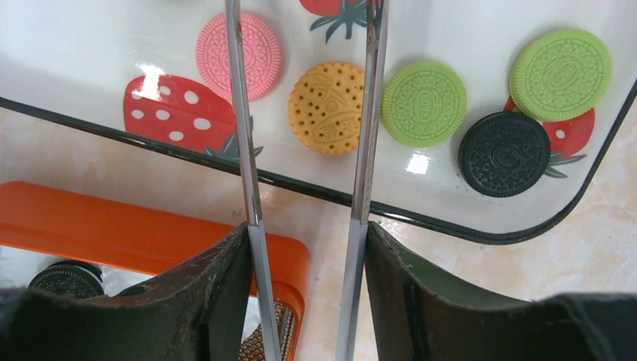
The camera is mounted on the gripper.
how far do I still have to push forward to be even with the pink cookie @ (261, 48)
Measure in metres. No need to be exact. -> 0.08 m
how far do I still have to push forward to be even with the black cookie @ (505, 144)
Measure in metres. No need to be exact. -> 0.04 m
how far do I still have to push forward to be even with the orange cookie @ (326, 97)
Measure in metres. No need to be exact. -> 0.06 m
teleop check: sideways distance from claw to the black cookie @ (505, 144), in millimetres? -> 102 mm to the right
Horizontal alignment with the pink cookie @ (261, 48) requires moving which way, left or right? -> left
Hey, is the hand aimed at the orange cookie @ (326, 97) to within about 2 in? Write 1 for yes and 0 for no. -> 1
